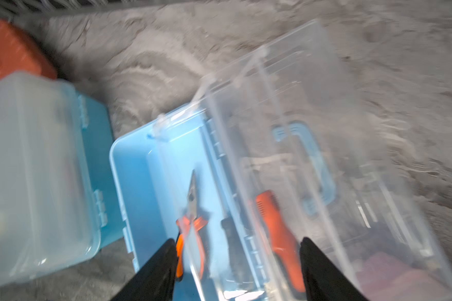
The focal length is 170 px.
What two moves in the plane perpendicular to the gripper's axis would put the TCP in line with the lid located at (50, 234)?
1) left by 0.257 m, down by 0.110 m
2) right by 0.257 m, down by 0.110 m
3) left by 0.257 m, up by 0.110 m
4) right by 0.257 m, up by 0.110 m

1

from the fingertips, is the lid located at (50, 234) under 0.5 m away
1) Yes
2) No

1

